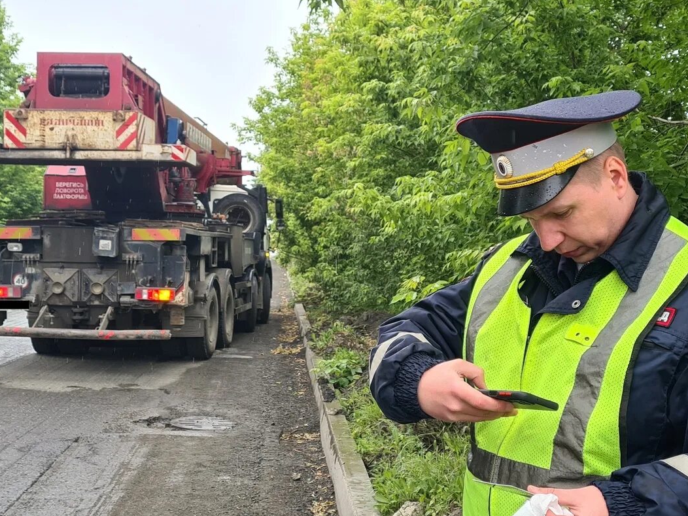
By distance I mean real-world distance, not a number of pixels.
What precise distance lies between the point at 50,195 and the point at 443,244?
620 centimetres

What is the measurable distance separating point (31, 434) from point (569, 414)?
5.65m

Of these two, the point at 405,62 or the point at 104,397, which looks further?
the point at 405,62

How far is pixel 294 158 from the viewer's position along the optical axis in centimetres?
1809

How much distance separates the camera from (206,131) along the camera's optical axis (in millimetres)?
13181

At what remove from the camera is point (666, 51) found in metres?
5.15

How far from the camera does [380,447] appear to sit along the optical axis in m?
5.40

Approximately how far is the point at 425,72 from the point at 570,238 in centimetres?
436

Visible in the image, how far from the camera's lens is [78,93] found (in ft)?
30.6

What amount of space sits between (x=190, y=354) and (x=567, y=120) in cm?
911

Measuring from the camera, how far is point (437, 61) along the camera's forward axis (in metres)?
5.26

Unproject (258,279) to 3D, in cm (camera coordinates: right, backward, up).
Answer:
(-158, -1464, -40)

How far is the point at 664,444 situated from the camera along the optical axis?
162 cm

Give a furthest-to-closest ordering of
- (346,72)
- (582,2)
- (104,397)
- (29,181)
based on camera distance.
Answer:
(29,181) > (346,72) > (104,397) > (582,2)

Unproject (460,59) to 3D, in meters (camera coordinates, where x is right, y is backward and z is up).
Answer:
(0.73, -5.03, 1.25)

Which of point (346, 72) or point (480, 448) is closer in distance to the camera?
point (480, 448)

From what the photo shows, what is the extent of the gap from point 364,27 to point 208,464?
7950 millimetres

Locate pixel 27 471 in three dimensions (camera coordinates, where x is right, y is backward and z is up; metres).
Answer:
(-2.15, -5.39, -1.45)

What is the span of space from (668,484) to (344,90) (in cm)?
1281

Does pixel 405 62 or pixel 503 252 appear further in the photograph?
pixel 405 62

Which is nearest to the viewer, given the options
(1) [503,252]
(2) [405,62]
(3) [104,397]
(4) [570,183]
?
(4) [570,183]

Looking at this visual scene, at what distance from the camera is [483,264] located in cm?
214

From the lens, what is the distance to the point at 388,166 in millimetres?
10484
